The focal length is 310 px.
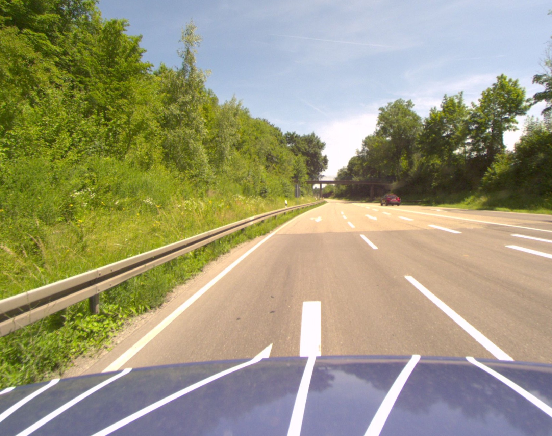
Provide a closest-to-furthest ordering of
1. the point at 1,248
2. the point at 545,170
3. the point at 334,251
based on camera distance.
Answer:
1. the point at 1,248
2. the point at 334,251
3. the point at 545,170

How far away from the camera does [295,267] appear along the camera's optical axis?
23.8 feet

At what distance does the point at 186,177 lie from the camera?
20073 mm

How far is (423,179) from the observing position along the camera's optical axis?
163 feet

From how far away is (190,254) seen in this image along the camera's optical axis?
686 centimetres

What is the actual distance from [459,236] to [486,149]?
30.4 m

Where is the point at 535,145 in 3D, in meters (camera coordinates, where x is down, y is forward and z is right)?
(-6.54, 24.76, 23.52)

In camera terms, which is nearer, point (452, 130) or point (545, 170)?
point (545, 170)

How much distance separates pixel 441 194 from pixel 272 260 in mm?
43409

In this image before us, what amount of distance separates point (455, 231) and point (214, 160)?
22626 millimetres

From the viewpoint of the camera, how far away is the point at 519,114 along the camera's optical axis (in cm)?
3239

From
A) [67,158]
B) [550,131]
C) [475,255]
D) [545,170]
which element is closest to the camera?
[475,255]

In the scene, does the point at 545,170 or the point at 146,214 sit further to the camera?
the point at 545,170

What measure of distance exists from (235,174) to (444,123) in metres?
28.7

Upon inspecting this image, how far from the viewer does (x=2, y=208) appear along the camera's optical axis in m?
8.07

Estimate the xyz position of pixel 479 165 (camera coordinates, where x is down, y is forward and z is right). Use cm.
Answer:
(-642, 3472, 2510)

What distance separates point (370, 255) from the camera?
8.30 m

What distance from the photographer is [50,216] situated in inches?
321

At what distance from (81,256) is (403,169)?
6217cm

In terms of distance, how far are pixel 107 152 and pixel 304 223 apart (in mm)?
10753

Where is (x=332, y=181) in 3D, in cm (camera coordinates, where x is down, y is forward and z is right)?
(-947, 7821, 1518)

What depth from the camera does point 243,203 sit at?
1084 inches

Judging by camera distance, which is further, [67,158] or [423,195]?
[423,195]
